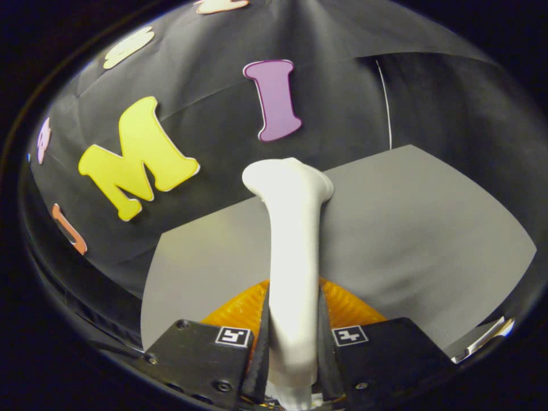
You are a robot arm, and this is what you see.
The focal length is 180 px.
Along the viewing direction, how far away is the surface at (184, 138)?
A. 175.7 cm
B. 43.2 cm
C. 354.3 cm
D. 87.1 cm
B.
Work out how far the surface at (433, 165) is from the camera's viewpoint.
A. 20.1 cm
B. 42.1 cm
A.
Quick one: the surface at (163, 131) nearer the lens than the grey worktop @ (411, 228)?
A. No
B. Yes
A.
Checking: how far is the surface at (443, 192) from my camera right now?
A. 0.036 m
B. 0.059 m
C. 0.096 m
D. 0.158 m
D.
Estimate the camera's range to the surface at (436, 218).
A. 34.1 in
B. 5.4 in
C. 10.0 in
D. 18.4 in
B.
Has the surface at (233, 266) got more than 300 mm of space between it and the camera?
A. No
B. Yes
A.
